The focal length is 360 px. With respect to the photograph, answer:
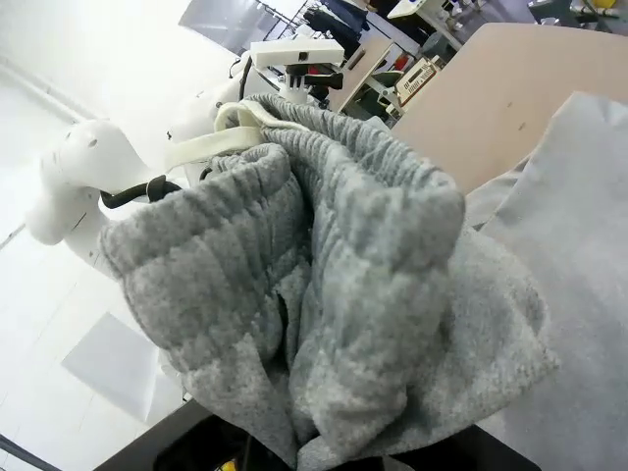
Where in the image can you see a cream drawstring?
(231,132)

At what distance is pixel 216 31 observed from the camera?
14.929ft

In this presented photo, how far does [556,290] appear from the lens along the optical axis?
221 mm

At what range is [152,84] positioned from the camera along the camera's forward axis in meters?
3.361

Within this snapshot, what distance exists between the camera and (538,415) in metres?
0.183

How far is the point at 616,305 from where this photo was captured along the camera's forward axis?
170 millimetres

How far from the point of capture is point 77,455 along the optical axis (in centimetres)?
184.2

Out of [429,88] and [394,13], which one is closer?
[429,88]

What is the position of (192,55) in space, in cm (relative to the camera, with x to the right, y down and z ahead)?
(-134.2, -208.7, 334.9)

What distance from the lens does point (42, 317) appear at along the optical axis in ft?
7.541

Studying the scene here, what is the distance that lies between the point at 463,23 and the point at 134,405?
4.095m

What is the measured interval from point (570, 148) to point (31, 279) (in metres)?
3.523

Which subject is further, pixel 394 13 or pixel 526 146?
pixel 394 13

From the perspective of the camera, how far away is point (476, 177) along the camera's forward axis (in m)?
0.386

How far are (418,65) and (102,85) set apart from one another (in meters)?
3.517

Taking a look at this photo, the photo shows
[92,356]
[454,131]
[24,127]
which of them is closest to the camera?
[454,131]

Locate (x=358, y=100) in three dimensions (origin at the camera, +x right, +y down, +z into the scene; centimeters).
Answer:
(29.1, -96.6, 222.0)

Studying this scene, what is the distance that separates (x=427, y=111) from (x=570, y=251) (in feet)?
1.496
